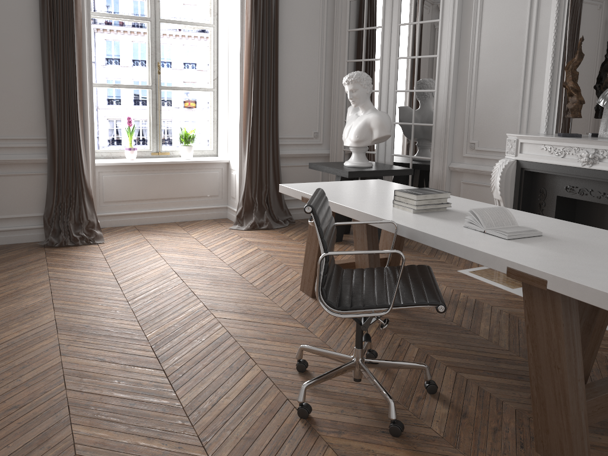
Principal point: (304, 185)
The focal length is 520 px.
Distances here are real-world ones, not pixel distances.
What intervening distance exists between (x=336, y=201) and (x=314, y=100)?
3.11 metres

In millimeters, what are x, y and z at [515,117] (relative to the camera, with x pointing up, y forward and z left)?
(603, 4642, -1867)

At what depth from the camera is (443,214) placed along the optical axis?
2880 mm

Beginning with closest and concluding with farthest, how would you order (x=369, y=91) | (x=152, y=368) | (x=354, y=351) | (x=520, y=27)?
(x=354, y=351) < (x=152, y=368) < (x=520, y=27) < (x=369, y=91)

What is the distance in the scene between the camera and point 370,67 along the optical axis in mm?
5694

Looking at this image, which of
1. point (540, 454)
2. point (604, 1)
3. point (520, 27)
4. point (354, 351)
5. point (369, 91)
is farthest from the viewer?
point (369, 91)

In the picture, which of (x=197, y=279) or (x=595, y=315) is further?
(x=197, y=279)

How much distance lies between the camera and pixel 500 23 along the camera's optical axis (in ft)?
15.3

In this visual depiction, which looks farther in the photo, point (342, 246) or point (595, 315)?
point (342, 246)

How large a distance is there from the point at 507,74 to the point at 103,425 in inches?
163

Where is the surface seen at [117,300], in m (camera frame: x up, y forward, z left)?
(-0.77, 3.52, 1.25)

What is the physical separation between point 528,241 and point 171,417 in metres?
1.72

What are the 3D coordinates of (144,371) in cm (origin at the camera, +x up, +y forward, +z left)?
(-92, 259, 79)

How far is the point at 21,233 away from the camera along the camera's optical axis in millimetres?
4842

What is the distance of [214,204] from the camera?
6.08 metres

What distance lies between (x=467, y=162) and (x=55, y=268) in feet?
12.3

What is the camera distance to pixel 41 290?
367cm

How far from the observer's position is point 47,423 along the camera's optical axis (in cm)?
216

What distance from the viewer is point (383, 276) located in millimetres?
2466

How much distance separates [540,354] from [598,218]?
2441 mm

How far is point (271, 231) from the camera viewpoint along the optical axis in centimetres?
555

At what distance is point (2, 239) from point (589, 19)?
5.28 meters

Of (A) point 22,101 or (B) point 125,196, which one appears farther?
(B) point 125,196
